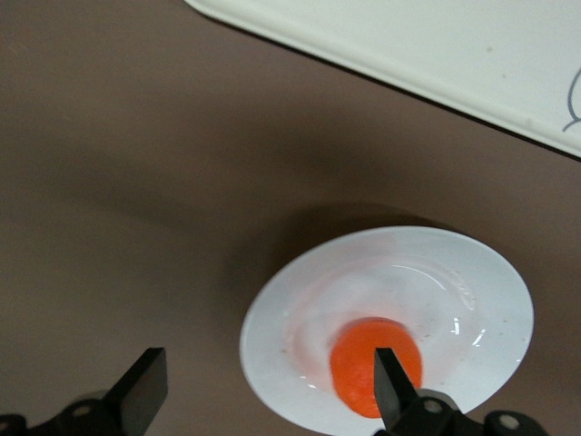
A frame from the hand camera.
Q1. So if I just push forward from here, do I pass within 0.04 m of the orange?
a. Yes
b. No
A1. b

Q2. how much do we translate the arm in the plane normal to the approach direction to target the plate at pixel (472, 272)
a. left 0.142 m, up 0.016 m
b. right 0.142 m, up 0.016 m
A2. b

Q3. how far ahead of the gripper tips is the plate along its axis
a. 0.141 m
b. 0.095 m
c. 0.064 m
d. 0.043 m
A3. b

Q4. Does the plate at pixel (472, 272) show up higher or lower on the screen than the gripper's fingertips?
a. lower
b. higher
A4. b

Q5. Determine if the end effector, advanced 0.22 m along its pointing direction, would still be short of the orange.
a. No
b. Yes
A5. a

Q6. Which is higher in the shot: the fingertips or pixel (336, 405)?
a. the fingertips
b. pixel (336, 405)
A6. a

